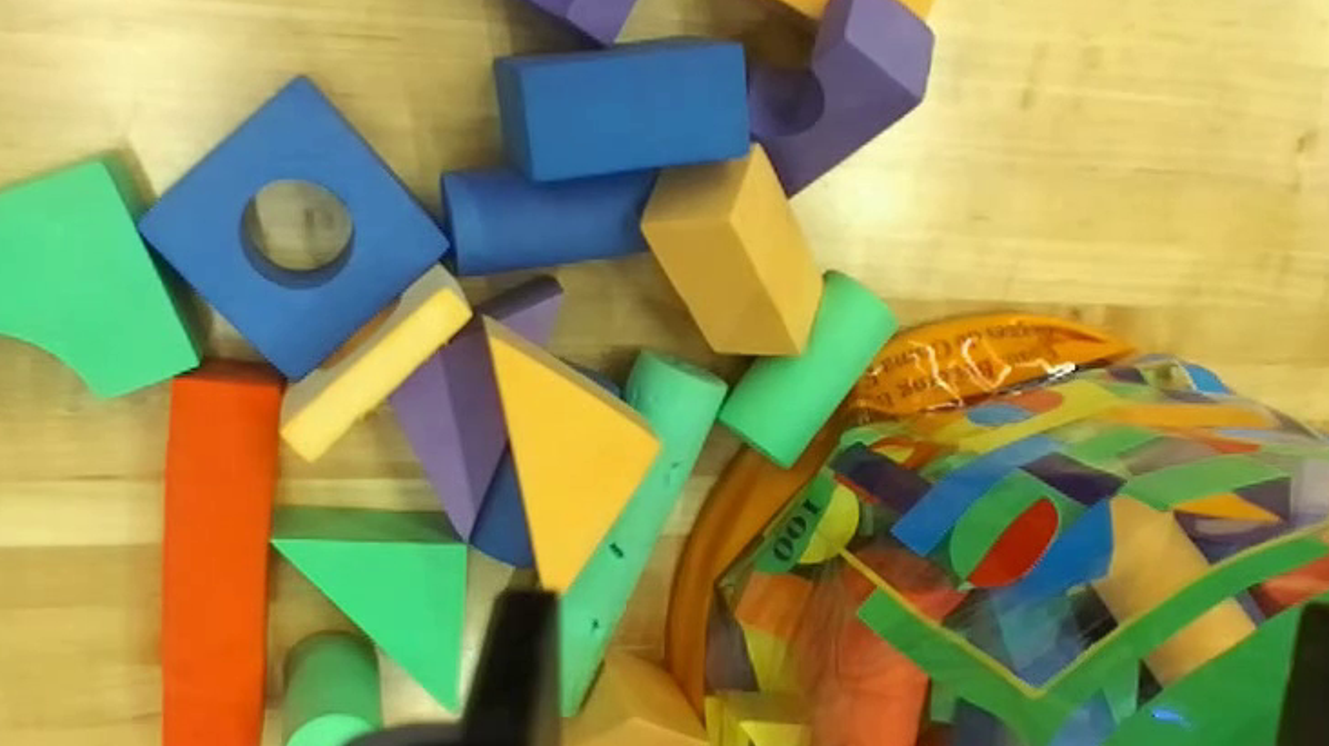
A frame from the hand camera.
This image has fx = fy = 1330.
- To tow the yellow-orange block at pixel x=721, y=224 farther from the angular blue block at pixel x=293, y=311, which way should the robot drag it, right or left?
- right
- Suppose an object were set at the exact midpoint of the angular blue block at pixel x=293, y=311 and the yellow-orange block at pixel x=721, y=224. Would it show up left of the angular blue block at pixel x=293, y=311 in the image?
- no
